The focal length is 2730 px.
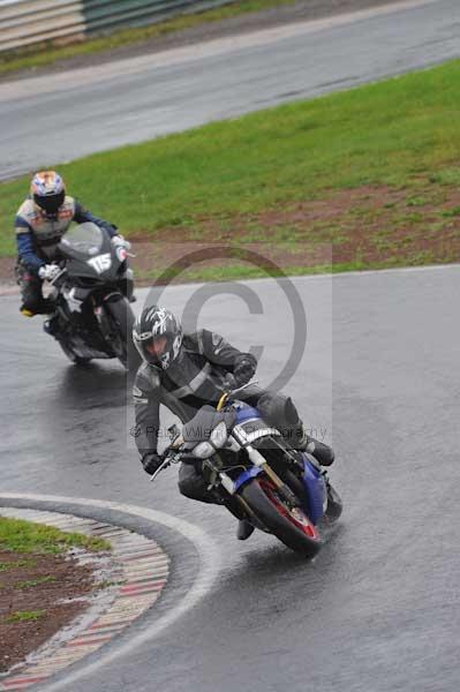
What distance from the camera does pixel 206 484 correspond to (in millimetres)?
17750

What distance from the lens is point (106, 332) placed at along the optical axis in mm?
28328

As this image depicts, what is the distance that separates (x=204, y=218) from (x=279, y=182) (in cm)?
267

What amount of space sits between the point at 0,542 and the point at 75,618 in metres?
3.47

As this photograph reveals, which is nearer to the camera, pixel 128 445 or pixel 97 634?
pixel 97 634

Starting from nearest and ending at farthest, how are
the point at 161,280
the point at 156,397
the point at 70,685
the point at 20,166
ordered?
the point at 70,685 < the point at 156,397 < the point at 161,280 < the point at 20,166

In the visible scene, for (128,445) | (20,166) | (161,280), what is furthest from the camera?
(20,166)

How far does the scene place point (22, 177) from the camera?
5266 centimetres

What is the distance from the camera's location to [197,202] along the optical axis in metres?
46.0

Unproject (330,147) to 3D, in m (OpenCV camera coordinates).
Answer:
(1.80, -3.56, 48.91)

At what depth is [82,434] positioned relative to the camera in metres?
25.5

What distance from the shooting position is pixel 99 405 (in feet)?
89.0

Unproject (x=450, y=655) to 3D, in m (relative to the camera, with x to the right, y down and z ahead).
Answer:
(1.11, 1.56, 13.73)

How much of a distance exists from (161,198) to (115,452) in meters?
23.9

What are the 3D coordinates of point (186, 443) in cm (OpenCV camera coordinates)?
(-28, 62, 1752)

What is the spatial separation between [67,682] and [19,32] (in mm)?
59746

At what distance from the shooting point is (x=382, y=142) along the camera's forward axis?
157 feet

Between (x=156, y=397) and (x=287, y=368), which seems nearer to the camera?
(x=156, y=397)

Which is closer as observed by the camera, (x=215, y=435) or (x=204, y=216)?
(x=215, y=435)

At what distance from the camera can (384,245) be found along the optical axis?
120ft

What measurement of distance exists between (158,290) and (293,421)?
58.2 feet

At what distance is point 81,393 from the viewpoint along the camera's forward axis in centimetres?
2825

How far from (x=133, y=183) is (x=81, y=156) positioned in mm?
4636
